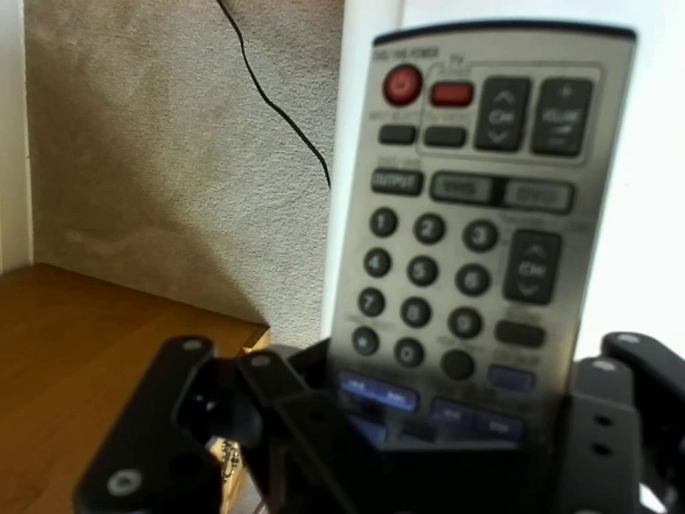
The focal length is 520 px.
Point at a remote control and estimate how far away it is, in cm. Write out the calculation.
Location: (495, 101)
Edges: (349, 214), (593, 250)
Span in the image = √((593 - 349)² + (250 - 214)²) = 247 px
True span ≈ 4.7 cm
Distance from the camera = focal length × true span / span in the image = 520 × 4.7 / 247 = 9.9 cm
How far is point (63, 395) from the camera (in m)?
0.730
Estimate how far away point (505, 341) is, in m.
0.097
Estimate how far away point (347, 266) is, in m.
0.117
